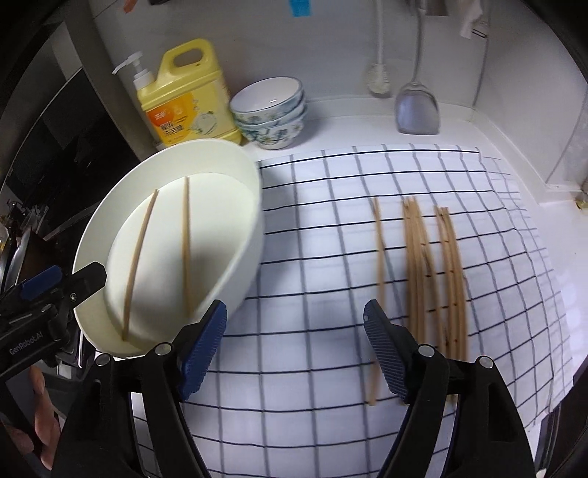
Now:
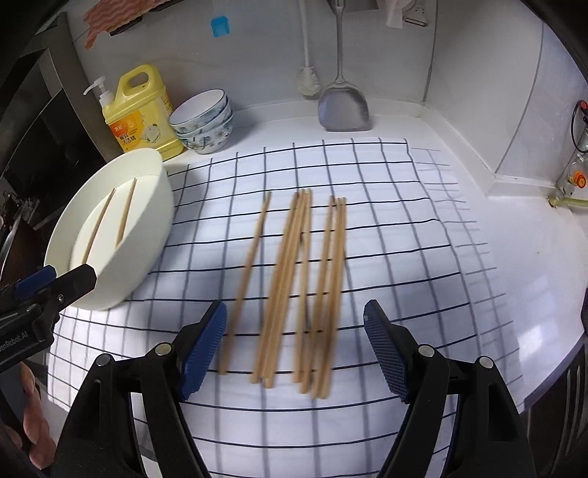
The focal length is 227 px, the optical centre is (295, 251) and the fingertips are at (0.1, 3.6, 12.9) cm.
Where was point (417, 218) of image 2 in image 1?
[502, 228]
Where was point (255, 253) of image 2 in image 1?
[384, 269]
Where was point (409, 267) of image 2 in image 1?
[505, 275]
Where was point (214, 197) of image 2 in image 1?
[309, 202]
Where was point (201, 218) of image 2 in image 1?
[302, 228]
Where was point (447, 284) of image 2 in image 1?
[529, 288]
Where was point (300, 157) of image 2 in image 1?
[393, 161]
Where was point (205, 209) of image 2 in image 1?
[302, 216]
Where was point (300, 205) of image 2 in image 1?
[413, 214]
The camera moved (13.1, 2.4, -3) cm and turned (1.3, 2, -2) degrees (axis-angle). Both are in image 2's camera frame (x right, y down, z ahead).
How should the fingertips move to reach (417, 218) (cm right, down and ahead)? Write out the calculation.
Same point in image 1: (502, 228)
Lens distortion: too large to triangulate
Estimated depth ≈ 26.2 cm
Right of the camera ≈ 15.9 cm
Down from the camera ≈ -4.2 cm
Offset = (right, down, depth) - fingertips = (15.9, -4.2, 26.2) - (0.1, 3.6, 12.9) = (15.8, -7.8, 13.3) cm
Between the fingers? no
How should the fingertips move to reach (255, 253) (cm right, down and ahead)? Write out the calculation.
Same point in image 1: (384, 269)
Lens distortion: small
Without the rotation = (384, 269) rotated by (-1.3, -2, 2) degrees = (374, 277)
Parallax in x = 374 - 255 = 119 px
Pixels from centre = 374 - 295 = 79 px
Depth = (focal length · move right - pixels from centre · move ahead) / parallax = (227 · 13.1 - 79 · (-3)) / 119 = (2973.7 - (-237)) / 119 = 3210.7 / 119 = 27.0 cm
Right of the camera = (x - centre x) · depth / focal length = (255 - 295) · 27.0 / 227 = -4.8 cm
Down from the camera = (y - centre y) · depth / focal length = (253 - 251) · 27.0 / 227 = 0.2 cm
Offset = (right, down, depth) - fingertips = (-4.8, 0.2, 27.0) - (0.1, 3.6, 12.9) = (-4.9, -3.4, 14.1) cm
Between the fingers? no
